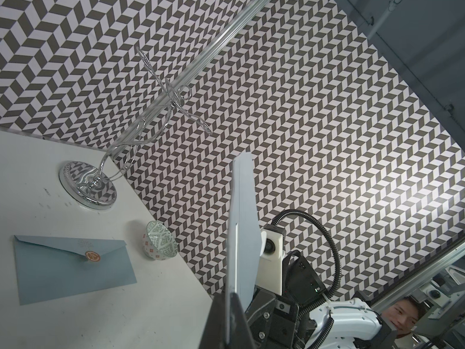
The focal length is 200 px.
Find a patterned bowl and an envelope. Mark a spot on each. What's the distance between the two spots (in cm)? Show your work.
Patterned bowl: pixel (161, 249), depth ~ 59.1 cm
Envelope: pixel (64, 267), depth ~ 36.6 cm
Gap in the image plane ~ 12.5 cm
Depth gap = 59.1 - 36.6 = 22.5 cm
Distance = sqrt(gap in the image plane**2 + depth gap**2) = sqrt(12.5**2 + 22.5**2) = 25.7 cm
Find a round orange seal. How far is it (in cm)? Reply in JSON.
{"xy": [93, 257], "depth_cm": 41.9}
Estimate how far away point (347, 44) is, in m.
0.68
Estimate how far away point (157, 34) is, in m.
0.55
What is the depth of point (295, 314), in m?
0.25
